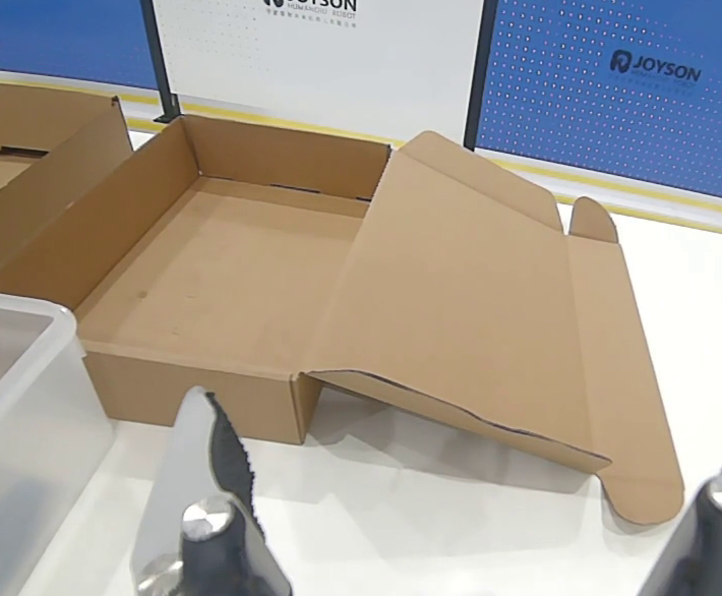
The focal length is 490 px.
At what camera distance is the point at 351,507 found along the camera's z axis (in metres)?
0.287

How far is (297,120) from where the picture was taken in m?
2.620

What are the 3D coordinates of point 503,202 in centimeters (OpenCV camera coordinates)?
(15.0, -10.2, 51.2)

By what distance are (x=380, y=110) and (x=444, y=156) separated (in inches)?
81.34

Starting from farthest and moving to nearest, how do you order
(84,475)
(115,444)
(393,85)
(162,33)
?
1. (162,33)
2. (393,85)
3. (115,444)
4. (84,475)

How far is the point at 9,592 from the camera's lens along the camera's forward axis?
0.834 feet

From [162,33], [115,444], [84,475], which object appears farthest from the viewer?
[162,33]

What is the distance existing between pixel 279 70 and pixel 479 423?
8.285 ft

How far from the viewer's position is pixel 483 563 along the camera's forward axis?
0.834 feet

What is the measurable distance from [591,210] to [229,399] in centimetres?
41.9

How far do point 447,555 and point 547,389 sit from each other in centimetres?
13.7

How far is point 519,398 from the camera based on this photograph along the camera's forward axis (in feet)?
1.028

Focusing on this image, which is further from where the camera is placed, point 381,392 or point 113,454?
point 113,454

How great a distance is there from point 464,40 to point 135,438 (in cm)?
225.6

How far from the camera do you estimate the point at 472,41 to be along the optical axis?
2.154 metres

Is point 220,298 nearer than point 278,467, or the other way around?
point 278,467

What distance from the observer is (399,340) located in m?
0.318

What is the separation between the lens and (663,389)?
1.142 feet

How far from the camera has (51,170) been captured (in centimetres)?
48.6

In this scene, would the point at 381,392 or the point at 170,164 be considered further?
the point at 170,164

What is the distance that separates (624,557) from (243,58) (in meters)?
2.663

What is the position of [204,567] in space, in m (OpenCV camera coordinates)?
(-0.025, 0.042, 0.077)

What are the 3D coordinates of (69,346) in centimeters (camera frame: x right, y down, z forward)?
(-14.2, 2.5, 27.2)
